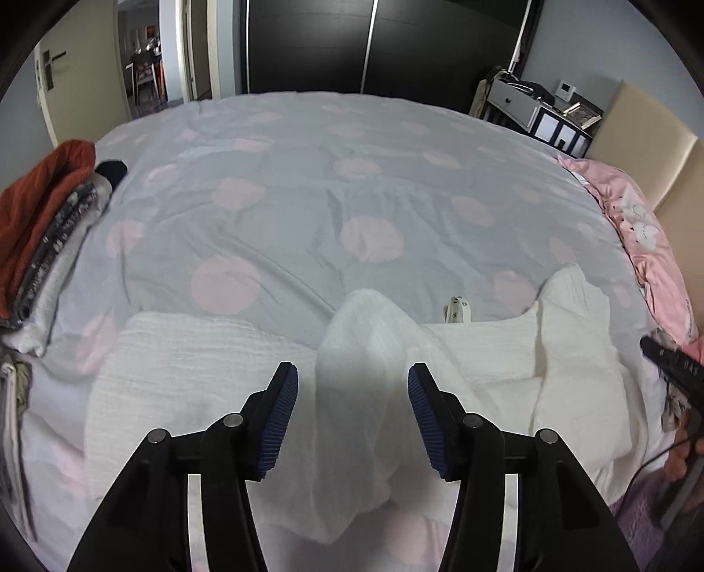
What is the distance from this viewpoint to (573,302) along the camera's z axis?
26.7cm

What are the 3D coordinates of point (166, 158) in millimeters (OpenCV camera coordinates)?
(-334, -258, 361)

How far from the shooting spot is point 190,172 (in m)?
0.336

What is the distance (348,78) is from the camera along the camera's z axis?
1165 mm

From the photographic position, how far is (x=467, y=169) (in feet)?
1.408

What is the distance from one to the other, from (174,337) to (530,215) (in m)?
0.522

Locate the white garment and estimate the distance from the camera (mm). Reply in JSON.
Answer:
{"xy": [210, 378], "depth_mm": 161}

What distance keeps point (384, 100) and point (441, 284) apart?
63.2 centimetres

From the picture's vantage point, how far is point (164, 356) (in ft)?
0.534

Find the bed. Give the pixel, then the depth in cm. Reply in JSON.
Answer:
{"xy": [353, 185], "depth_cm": 34.5}

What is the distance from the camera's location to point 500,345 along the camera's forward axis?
0.715 ft

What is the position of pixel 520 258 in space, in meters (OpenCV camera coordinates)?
(0.229, -0.057, 0.316)

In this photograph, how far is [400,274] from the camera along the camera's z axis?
27.4cm

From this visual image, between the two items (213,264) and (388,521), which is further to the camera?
(213,264)

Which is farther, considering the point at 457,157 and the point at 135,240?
the point at 457,157

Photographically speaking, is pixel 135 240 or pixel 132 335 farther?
pixel 135 240

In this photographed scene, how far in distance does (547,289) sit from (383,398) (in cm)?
26.5

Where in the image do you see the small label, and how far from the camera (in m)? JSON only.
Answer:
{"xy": [457, 309], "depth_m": 0.245}

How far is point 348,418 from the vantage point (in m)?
0.143

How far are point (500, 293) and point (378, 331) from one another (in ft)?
0.650
